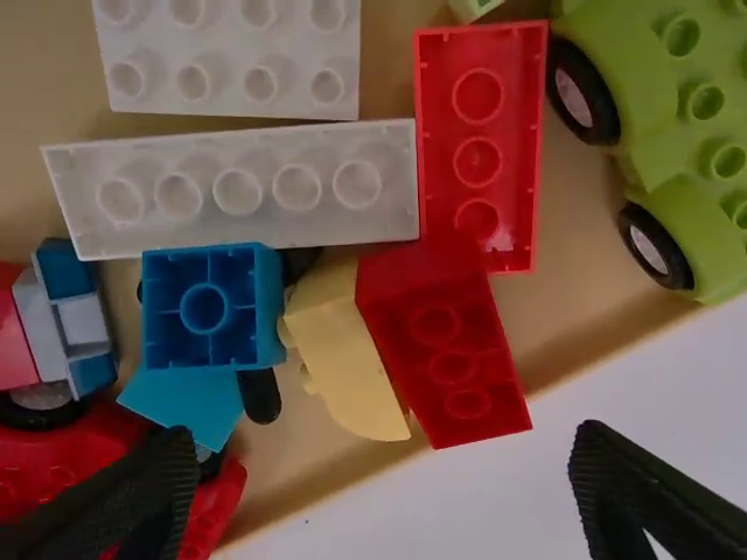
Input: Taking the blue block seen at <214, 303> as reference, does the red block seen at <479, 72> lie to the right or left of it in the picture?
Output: right
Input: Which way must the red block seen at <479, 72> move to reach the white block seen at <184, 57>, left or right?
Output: left
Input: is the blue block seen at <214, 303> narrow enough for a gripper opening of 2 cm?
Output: no
